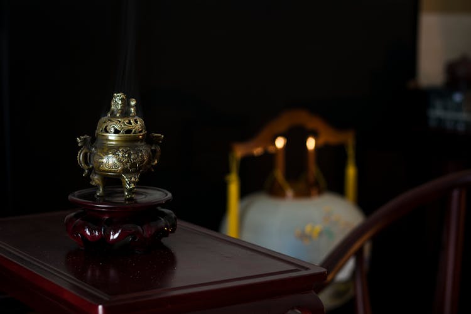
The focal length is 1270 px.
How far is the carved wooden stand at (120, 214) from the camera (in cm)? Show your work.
Edges: (65, 218), (177, 218)
Actual size ≈ 14.4 cm
Size in the image = 177 - 65 = 112 px
Distance from the camera = focal length × actual size / size in the image = 1270 × 14.4 / 112 = 163.3 cm
